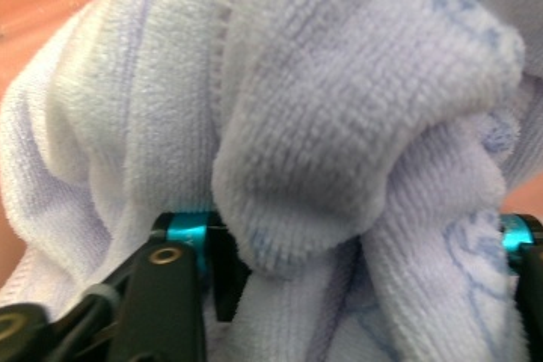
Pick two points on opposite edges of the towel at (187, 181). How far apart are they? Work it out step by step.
Actual size ~ 15.0 cm
Opposite edges: (0, 181), (521, 181)
Size in pixels = 521 - 0 = 521 px
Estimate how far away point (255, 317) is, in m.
0.07
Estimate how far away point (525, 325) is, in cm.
6.6
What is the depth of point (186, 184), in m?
0.09
